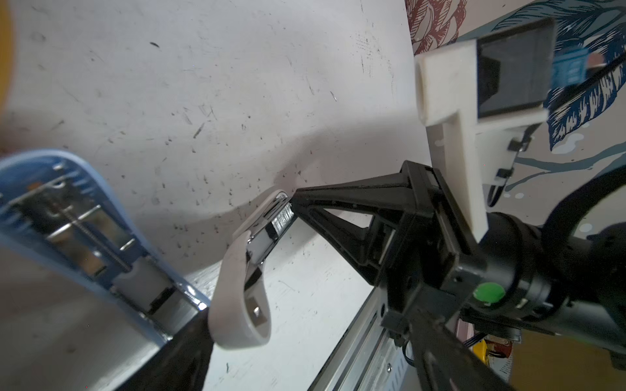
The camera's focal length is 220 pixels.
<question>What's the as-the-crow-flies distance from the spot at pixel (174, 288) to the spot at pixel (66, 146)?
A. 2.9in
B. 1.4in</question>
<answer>A</answer>
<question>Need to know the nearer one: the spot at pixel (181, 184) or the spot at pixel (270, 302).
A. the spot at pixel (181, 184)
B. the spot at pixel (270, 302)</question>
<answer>A</answer>
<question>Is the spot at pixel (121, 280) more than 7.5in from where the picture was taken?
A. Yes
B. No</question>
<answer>B</answer>
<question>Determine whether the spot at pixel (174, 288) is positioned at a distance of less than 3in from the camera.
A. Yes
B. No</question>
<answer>B</answer>
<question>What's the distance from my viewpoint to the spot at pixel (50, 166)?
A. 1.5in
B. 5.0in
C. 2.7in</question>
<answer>C</answer>
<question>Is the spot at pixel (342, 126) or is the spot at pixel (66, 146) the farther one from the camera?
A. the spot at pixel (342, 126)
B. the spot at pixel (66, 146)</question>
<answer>A</answer>
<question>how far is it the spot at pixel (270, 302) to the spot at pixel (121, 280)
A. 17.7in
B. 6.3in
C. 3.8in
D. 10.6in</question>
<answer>C</answer>
